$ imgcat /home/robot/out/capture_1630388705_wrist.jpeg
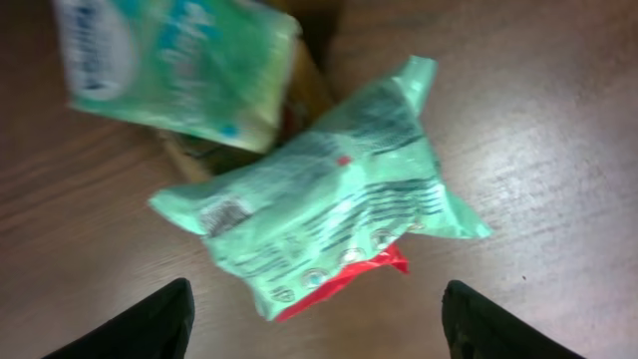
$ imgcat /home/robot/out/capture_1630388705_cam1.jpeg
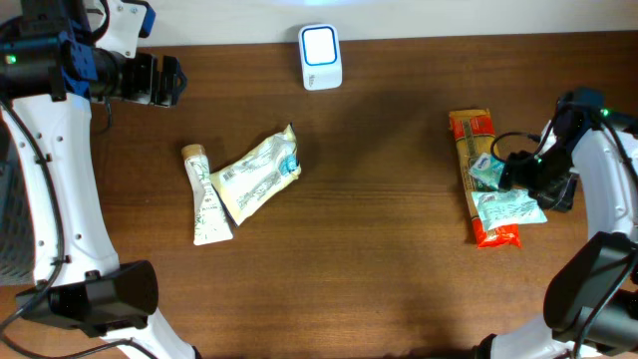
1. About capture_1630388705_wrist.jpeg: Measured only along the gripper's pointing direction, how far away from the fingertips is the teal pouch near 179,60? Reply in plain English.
The forward offset of the teal pouch near 179,60 from the gripper's fingertips along the gripper's pointing direction is 4.2 centimetres.
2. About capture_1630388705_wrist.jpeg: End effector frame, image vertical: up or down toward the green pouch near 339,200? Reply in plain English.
Per the wrist feed, pointing the jaws at the green pouch near 339,200 needs a move up.
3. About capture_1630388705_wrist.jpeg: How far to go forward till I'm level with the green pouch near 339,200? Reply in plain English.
Along where the gripper points, the separation between its tips and the green pouch near 339,200 is 3.2 centimetres.
